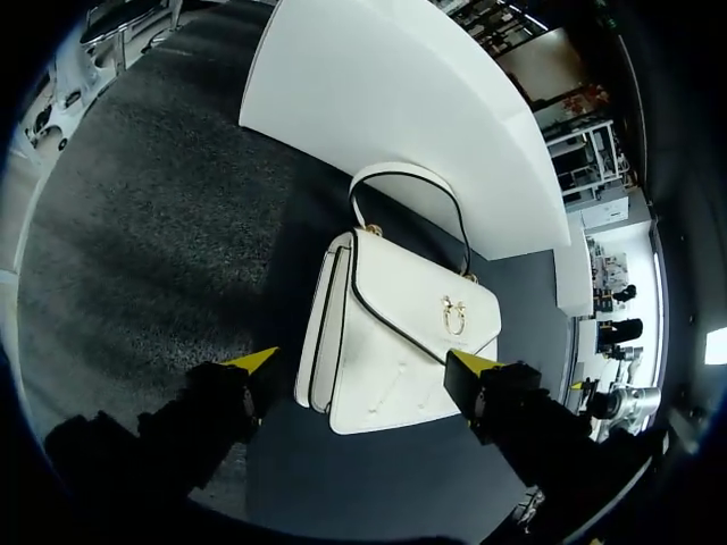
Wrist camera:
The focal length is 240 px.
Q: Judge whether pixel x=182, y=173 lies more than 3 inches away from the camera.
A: yes
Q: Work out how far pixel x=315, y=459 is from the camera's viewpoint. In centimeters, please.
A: 16.6 centimeters
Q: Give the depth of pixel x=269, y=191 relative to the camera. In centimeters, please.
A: 18.4 centimeters
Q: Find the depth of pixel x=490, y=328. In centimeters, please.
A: 21.7 centimeters
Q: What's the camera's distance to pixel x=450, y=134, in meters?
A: 0.147 meters
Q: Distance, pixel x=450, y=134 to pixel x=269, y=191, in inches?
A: 5.9 inches
